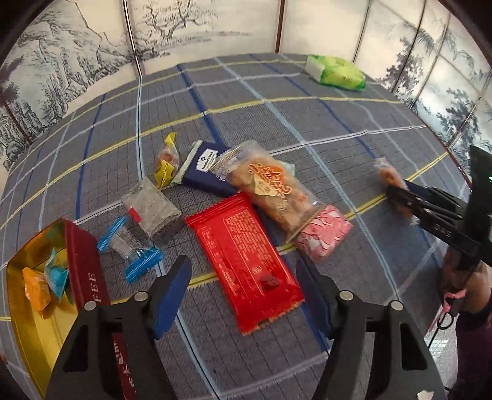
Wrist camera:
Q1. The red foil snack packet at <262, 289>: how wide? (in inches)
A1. ~2 inches

